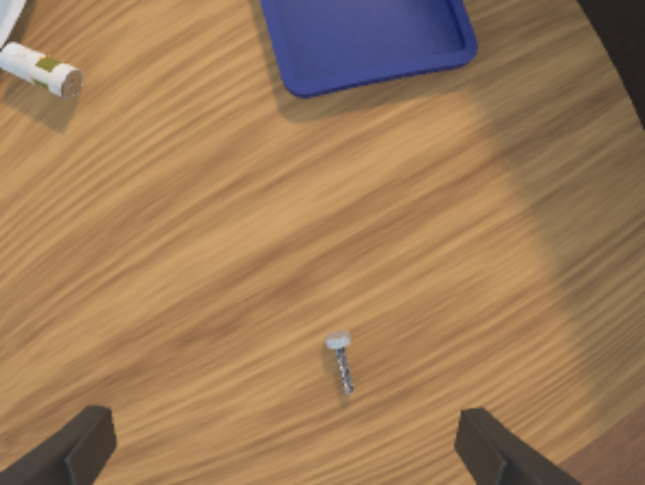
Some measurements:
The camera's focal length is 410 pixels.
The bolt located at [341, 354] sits 9.2 inches from the camera.
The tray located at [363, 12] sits 8.6 inches from the camera.
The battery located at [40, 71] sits 8.0 inches from the camera.
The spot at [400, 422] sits 9.8 inches from the camera.
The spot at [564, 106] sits 8.9 inches from the camera.
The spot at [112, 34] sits 8.8 inches from the camera.
